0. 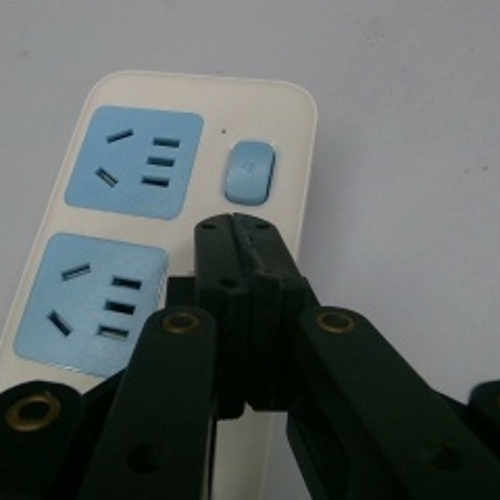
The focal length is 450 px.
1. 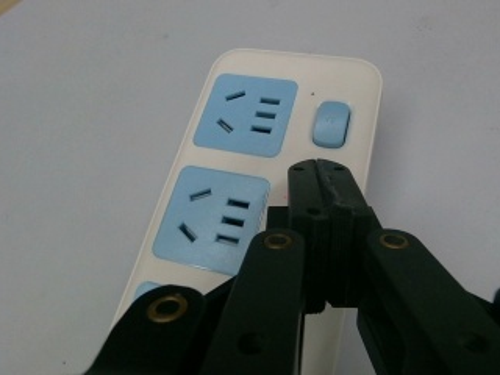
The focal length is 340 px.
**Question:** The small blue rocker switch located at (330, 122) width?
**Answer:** About 12mm

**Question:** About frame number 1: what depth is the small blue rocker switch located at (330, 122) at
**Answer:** About 124mm

